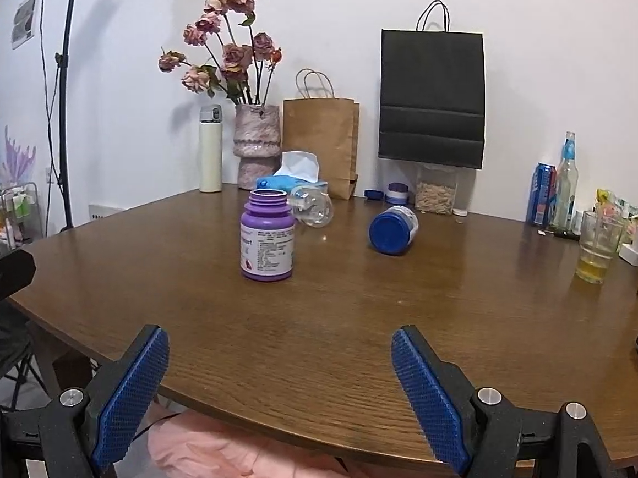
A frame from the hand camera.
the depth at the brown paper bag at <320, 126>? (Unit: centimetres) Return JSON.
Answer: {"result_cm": 86.4}
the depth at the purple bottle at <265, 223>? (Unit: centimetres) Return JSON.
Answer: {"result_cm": 37.1}
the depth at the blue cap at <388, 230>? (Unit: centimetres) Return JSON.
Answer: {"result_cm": 48.8}
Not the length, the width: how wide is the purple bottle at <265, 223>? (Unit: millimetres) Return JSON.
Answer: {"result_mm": 60}
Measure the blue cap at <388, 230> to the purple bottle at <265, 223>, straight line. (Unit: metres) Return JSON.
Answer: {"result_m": 0.212}
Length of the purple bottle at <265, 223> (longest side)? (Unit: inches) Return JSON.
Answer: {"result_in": 4.1}
